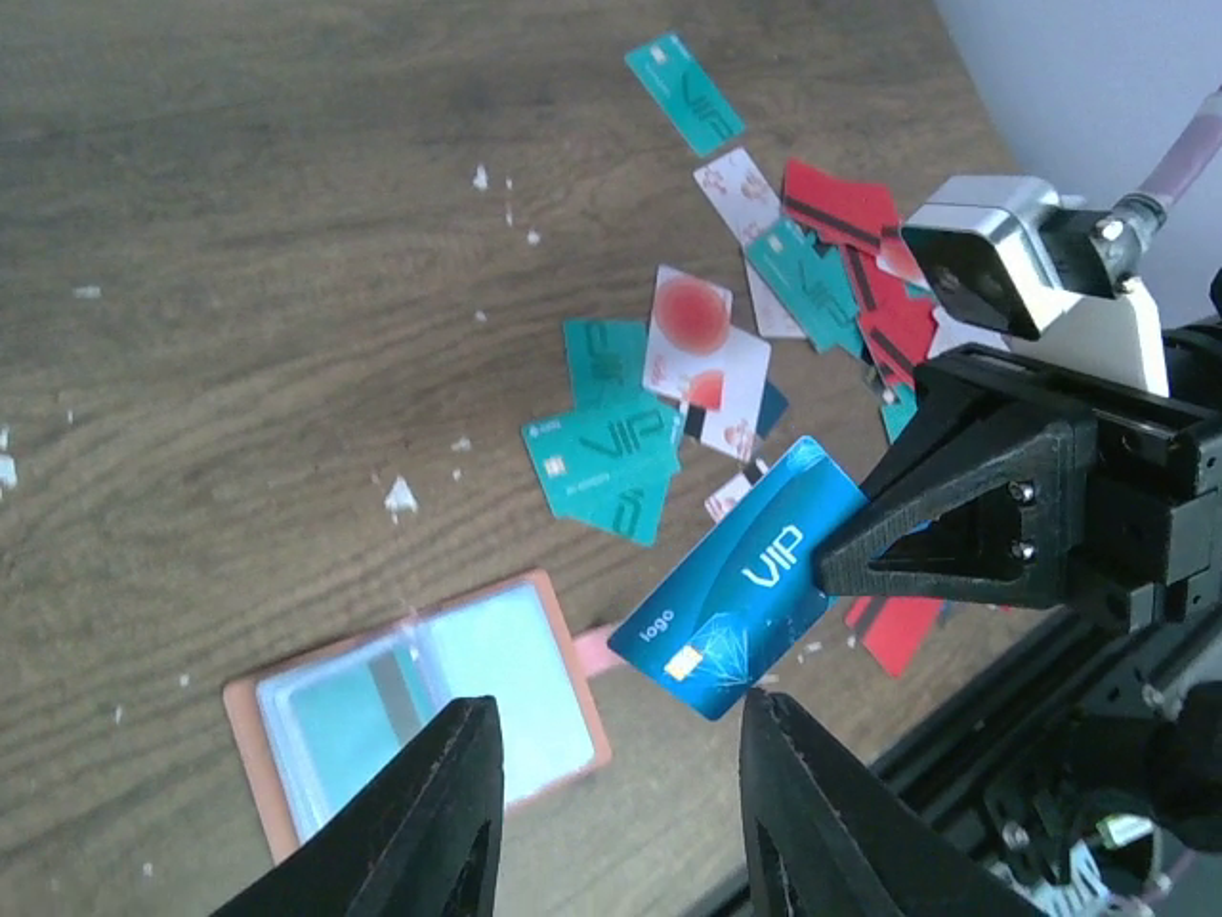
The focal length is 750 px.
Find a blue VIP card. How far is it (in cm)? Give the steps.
Pixel: (739, 600)
Opposite edges: (661, 683), (853, 483)
Size in the image = √((853 − 661)² + (683 − 483)²) = 277 px
True size ≈ 8.3 cm
Depth = focal length × true size / size in the image = 750 × 8.3 / 277 = 22.5 cm
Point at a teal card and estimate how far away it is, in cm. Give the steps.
Pixel: (663, 65)
Opposite edges: (648, 44), (722, 142)
Size in the image = √((722 − 648)² + (142 − 44)²) = 123 px
True size ≈ 8.4 cm
Depth = focal length × true size / size in the image = 750 × 8.4 / 123 = 51.2 cm
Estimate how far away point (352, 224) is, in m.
0.398
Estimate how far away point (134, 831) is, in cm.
30.0
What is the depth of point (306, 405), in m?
0.366
